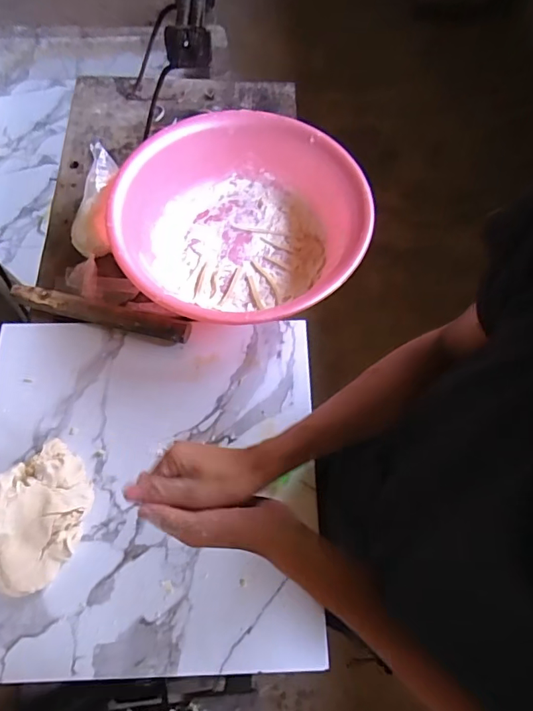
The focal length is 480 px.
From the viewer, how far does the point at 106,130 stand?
100.3cm

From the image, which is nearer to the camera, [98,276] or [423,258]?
[98,276]

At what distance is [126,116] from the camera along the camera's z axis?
40.50 inches

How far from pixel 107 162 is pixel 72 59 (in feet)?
6.199

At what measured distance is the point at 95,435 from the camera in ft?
2.330

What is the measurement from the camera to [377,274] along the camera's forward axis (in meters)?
1.974

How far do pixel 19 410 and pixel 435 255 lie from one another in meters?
1.773

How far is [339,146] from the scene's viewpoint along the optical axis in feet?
2.777

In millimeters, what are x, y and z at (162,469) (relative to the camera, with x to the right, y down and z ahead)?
(-97, 106, 444)

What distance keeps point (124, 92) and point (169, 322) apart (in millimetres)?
614

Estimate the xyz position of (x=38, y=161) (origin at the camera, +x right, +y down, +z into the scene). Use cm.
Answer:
(-99.5, -84.5, 208.6)

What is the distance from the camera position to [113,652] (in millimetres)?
605

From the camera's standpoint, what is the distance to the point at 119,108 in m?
1.024

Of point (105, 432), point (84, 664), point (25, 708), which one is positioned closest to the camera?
point (84, 664)

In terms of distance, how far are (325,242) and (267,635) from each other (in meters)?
0.630

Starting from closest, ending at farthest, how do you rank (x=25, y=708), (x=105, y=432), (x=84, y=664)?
(x=84, y=664), (x=105, y=432), (x=25, y=708)

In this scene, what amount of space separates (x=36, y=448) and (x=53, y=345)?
16.8 cm

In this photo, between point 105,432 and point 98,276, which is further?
point 98,276

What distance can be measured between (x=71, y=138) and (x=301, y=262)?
562 mm

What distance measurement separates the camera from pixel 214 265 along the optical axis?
2.799 ft

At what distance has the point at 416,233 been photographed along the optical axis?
6.587ft

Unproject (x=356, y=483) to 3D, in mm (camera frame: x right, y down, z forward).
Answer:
(99, 140, 522)

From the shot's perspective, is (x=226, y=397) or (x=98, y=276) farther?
(x=98, y=276)
